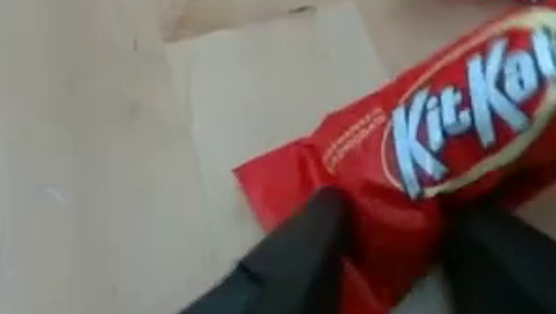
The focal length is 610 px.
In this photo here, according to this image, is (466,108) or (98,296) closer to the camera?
(466,108)

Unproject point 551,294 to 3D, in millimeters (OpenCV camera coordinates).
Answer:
(31, 15, 67)

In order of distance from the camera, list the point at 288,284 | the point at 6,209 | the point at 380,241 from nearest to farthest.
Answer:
1. the point at 288,284
2. the point at 380,241
3. the point at 6,209

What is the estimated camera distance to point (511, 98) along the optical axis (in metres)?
0.086

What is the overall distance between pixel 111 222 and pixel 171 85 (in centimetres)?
3.1

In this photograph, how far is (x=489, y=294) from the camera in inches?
3.24

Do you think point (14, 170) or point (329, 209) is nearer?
point (329, 209)

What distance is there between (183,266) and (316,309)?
4.8 centimetres

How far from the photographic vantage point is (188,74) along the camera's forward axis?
5.13 inches

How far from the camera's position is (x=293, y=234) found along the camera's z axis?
8.7 cm

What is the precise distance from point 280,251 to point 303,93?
0.052 m

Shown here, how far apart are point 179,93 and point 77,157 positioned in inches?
0.92

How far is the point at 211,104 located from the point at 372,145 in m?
0.044

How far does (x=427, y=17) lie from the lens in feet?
0.428

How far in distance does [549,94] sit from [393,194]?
0.027 meters

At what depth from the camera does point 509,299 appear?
7.5 cm

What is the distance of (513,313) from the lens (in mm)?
74

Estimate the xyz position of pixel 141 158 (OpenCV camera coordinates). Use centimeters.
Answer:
(-2.6, 0.0, 12.3)

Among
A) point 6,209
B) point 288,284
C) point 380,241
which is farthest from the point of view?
point 6,209

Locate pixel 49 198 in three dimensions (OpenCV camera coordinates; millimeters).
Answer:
(-43, 8, 121)

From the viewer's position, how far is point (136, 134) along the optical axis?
125 millimetres

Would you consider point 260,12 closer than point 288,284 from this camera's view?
No

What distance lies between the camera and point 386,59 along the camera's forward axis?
127 millimetres
